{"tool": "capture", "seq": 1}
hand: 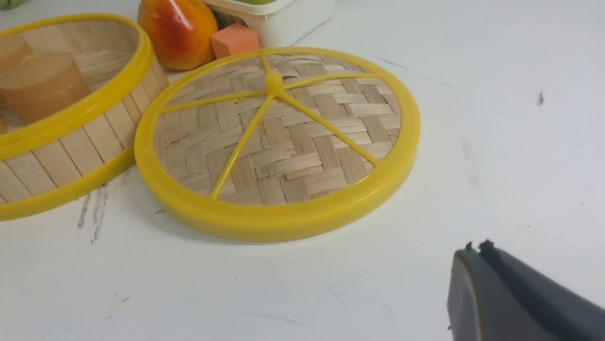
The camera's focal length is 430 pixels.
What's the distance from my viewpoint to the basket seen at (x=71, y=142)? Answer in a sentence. It's about 31.9 cm away.
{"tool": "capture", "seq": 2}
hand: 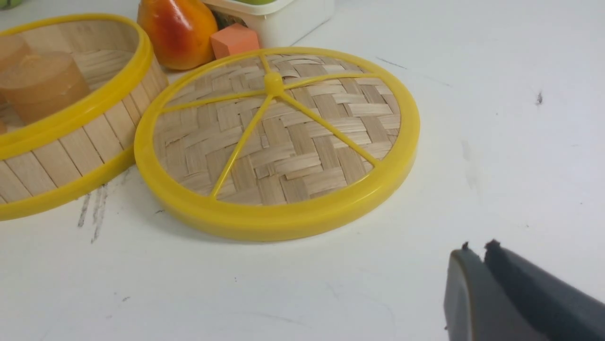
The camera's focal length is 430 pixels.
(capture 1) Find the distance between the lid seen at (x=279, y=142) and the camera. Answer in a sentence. That's 29.8 cm.
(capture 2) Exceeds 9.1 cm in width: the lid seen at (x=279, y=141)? yes
